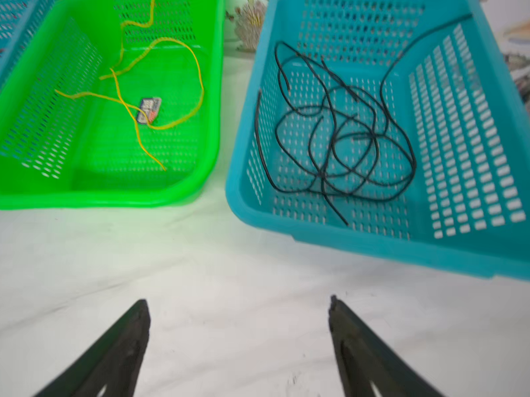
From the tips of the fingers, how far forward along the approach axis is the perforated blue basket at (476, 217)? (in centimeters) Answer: 12.4 cm.
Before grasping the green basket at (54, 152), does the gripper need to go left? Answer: Yes.
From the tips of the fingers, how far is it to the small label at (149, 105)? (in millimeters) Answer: 358 mm.
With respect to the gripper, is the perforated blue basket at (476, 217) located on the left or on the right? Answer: Right.
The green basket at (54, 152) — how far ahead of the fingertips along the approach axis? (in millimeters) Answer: 228 mm.
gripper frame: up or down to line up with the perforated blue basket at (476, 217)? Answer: Down.
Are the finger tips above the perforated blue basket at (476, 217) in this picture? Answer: No.
